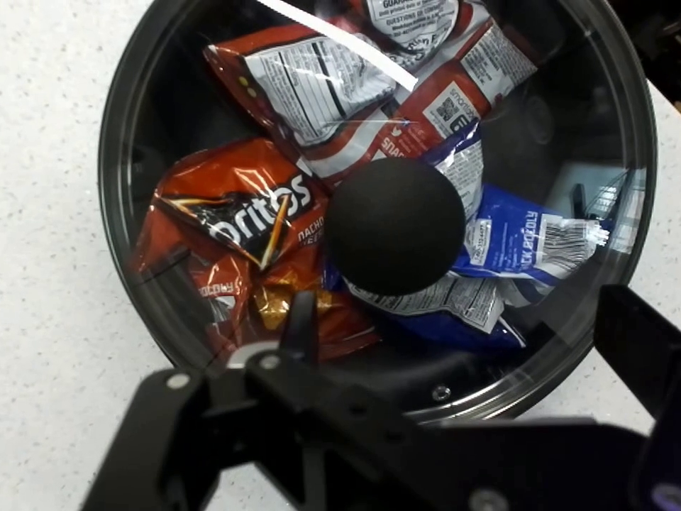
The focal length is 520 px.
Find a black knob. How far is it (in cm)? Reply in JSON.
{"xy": [394, 229], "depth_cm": 20.8}
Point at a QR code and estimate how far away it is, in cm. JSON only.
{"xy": [448, 108], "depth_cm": 28.2}
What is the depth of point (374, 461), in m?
0.080
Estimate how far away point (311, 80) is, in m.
0.248
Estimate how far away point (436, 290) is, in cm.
29.9
